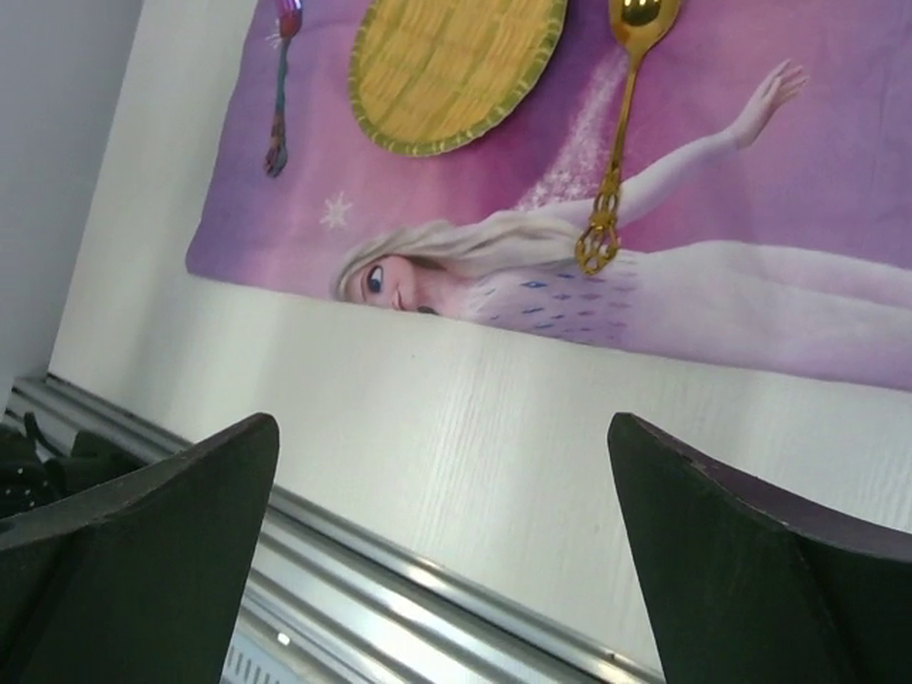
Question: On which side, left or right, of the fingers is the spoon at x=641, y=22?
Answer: right

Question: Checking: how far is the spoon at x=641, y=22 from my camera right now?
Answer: approximately 32.5 centimetres

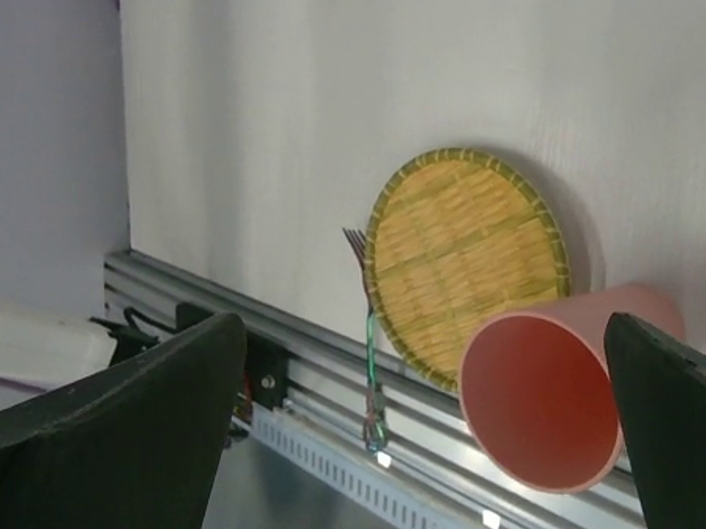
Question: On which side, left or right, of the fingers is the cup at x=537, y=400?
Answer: right

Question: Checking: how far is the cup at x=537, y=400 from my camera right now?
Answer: approximately 32.3 centimetres

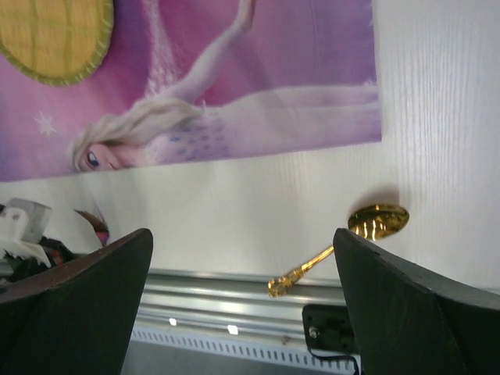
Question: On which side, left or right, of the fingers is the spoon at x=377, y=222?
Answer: right

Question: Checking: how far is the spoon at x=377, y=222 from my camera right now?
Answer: approximately 29.3 centimetres

